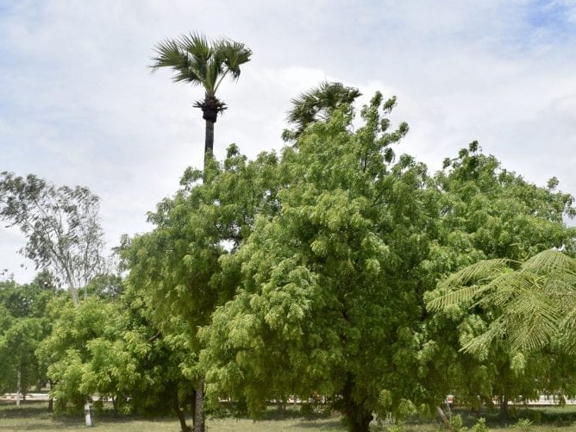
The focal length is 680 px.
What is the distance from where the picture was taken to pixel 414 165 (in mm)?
15368

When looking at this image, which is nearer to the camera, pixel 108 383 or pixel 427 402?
pixel 427 402

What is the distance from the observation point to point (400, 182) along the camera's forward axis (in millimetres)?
14391

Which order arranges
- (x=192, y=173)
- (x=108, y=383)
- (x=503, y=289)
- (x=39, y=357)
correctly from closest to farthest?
(x=503, y=289) → (x=192, y=173) → (x=108, y=383) → (x=39, y=357)

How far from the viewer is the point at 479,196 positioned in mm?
15525

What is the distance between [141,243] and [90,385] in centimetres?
727

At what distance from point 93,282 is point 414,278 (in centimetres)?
3524

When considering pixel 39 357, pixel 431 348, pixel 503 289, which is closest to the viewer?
pixel 503 289

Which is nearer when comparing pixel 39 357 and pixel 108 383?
pixel 108 383

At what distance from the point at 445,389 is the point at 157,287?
285 inches

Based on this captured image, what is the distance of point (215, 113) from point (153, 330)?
25.1 feet

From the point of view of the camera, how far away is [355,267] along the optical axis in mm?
14170

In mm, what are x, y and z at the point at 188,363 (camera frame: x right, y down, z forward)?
(-3164, 4688, 21425)

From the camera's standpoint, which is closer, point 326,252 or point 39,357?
point 326,252

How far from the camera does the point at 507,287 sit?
7.62 m

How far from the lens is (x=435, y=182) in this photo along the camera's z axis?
16.9 meters

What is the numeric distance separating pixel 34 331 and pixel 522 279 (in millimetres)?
48681

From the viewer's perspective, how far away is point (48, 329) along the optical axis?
51949 mm

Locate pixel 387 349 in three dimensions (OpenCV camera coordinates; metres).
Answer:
(2.01, 2.70, 13.59)

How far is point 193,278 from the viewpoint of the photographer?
16.4 m

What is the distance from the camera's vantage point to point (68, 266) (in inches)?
1830

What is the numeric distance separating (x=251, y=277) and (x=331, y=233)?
1965 millimetres

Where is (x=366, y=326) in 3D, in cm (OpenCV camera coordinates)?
(158, 223, 1360)
